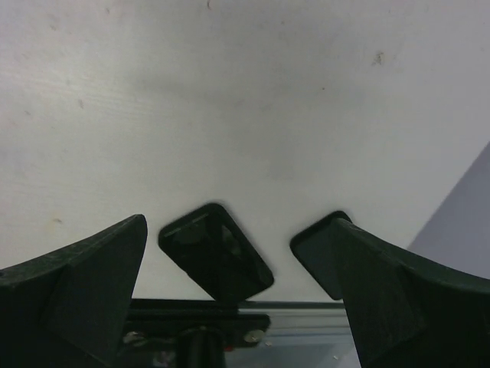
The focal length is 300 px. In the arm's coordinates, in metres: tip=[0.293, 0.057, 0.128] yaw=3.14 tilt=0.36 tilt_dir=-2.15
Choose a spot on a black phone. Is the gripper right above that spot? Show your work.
Black phone: pixel (204, 241)
Spot straight below the gripper: (209, 127)
Gap right in the picture ≈ -0.013 m
Gap up in the picture ≈ -0.122 m
Picture right, in the arm's axes = (cos(yaw), sin(yaw)) = (cos(3.14), sin(3.14)) = (-1.000, 0.002)
Picture up, in the arm's axes = (-sin(yaw), cos(yaw)) = (-0.002, -1.000)
Move = gap right * picture right + gap up * picture up = -0.013 * (-1.000, 0.002) + (-0.122) * (-0.002, -1.000) = (0.013, 0.122) m
Goal = tip + move = (0.293, 0.057) + (0.013, 0.122) = (0.306, 0.179) m
Length of the move = sqrt(0.013^2 + 0.122^2) = 0.123 m
Lined up (within 0.02 m)? 0.123 >= 0.02, so no
